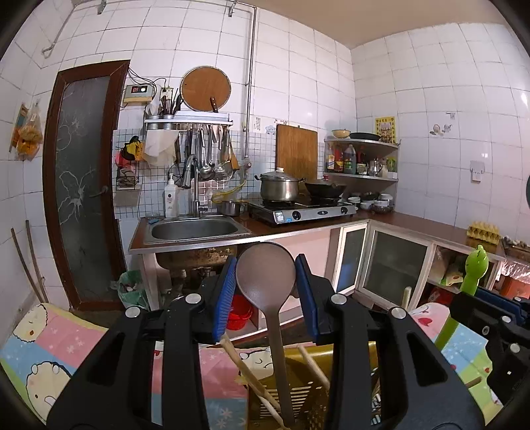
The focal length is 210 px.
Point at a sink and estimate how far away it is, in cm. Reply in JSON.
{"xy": [195, 228], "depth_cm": 107.7}
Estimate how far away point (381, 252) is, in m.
1.355
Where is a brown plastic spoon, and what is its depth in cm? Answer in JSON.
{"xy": [266, 281], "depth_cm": 10.6}
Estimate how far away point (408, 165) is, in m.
1.562
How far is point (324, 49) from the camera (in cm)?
165.6
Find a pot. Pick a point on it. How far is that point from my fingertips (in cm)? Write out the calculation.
Where the fingertips would meet: at (264, 264), depth ≈ 13.1 cm
Pot: at (282, 188), depth ≈ 121.7 cm
Forward = object depth - fingertip depth = 121.7 - 13.1 = 108.6 cm
Right of the fingertips ≈ 10.1 cm
Down from the fingertips ≈ -16.6 cm
Straight-line distance = sqrt(forward^2 + right^2 + down^2) = sqrt(108.6^2 + 10.1^2 + (-16.6)^2) = 110.3 cm
